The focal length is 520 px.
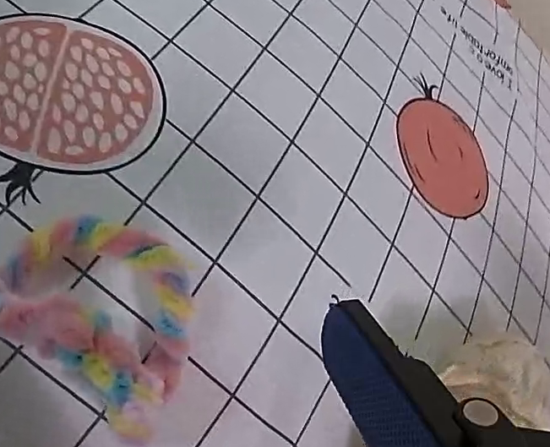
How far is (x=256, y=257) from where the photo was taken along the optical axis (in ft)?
0.563

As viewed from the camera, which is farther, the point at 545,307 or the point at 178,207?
the point at 545,307

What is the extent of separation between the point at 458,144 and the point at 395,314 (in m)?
0.104

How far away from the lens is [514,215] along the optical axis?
0.268 meters

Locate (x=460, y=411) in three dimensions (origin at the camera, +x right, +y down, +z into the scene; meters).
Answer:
(0.034, 0.032, 0.083)

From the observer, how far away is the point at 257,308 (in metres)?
0.166

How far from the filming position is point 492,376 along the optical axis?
7.23 inches

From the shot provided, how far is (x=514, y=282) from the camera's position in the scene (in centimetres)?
25.2

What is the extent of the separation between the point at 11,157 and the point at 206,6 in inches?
4.06

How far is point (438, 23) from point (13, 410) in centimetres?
29.3

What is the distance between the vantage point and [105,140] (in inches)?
6.06

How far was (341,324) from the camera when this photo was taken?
111 millimetres

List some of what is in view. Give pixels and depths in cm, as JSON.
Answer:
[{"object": "soft scrunchie", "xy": [92, 324], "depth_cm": 13.5}]

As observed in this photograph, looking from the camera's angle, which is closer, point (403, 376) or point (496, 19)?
point (403, 376)

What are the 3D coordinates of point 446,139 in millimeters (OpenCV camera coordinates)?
(88, -39, 251)

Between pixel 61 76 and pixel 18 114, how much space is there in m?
0.021

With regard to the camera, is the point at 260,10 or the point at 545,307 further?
the point at 545,307

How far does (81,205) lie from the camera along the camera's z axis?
0.144 m
